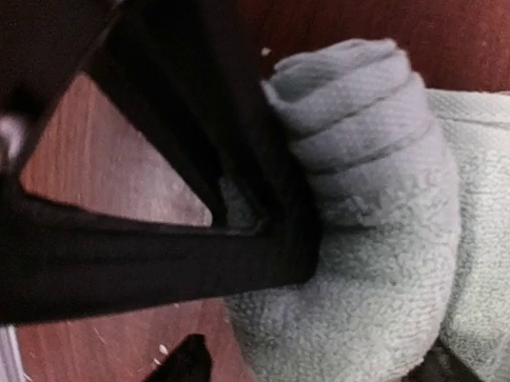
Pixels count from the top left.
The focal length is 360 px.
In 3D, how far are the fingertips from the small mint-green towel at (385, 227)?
roughly 5.5 centimeters
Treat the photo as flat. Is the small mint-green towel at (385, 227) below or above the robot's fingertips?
above
